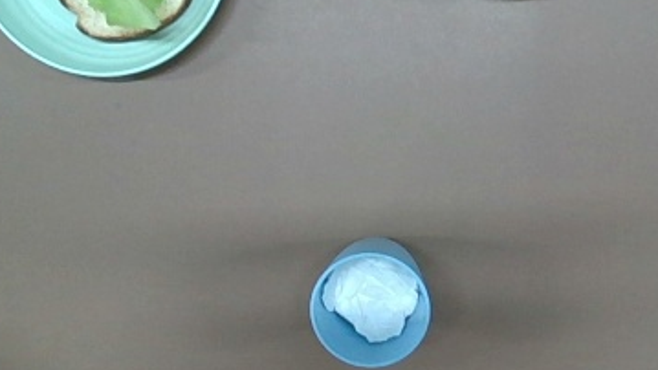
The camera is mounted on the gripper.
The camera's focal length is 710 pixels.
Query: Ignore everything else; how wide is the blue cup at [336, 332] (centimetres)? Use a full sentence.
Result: The physical width of the blue cup at [336, 332] comes out to 8.5 cm.
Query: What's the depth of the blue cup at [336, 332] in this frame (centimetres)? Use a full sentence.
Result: The depth of the blue cup at [336, 332] is 50.1 cm.
